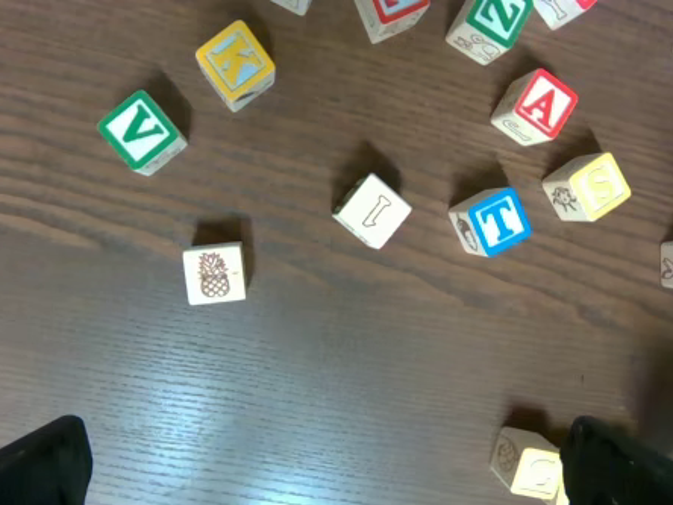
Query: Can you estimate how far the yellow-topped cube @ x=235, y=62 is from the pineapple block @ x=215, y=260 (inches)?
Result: 4.0 inches
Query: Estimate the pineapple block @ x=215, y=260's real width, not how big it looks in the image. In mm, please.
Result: 31 millimetres wide.
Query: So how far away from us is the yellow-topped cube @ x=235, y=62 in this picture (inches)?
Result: 9.8 inches, roughly.
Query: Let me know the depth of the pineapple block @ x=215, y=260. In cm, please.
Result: That's 26.1 centimetres.
